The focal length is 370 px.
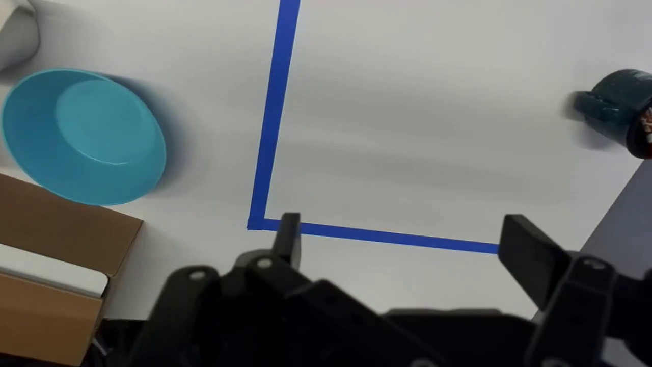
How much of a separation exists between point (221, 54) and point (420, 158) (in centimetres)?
32.2

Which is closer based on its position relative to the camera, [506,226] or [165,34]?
[506,226]

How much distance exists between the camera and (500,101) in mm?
543

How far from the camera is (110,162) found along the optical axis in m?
0.514

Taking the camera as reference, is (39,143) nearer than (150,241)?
Yes

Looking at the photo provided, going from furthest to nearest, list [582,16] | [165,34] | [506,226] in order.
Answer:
[582,16] > [165,34] > [506,226]

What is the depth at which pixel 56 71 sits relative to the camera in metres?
0.418

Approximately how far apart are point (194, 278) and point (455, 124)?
51.8 cm

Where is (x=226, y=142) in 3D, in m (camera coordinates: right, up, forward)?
(-0.145, 0.060, 0.532)

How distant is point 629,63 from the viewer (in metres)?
0.534

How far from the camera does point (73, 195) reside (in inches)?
18.72

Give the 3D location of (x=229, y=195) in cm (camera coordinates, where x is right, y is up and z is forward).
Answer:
(-15.2, -1.6, 58.0)

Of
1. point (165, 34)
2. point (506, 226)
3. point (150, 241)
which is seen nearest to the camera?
point (506, 226)

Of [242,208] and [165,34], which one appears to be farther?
[242,208]

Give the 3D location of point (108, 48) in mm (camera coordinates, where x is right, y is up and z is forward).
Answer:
(-265, 164, 451)

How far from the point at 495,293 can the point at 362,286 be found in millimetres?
286

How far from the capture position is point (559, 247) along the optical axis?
127 mm

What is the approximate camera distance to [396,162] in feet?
1.898

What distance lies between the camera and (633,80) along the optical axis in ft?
1.664

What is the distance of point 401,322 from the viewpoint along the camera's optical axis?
0.092 m

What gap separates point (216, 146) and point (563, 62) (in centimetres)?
50.2

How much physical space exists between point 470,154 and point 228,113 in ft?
1.215

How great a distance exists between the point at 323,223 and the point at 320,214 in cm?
1.9
